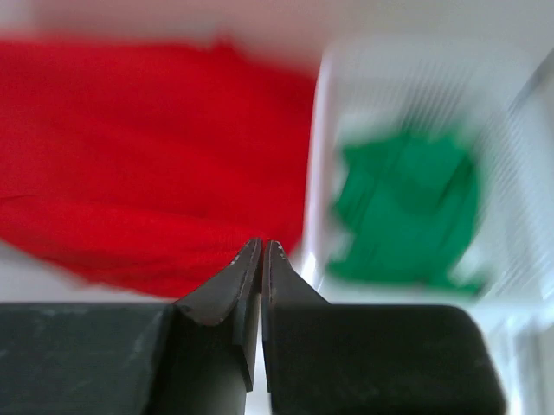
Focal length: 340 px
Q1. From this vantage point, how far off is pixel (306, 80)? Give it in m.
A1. Roughly 0.554 m from the viewpoint.

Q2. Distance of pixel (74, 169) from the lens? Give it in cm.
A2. 50.4 cm or so.

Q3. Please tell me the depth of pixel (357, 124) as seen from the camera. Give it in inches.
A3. 20.4 in, roughly.

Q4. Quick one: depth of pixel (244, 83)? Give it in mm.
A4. The camera is 548 mm from pixel (244, 83).

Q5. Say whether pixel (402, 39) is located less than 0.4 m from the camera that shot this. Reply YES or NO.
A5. NO.

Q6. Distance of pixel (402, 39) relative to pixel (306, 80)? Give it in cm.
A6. About 15.3 cm.

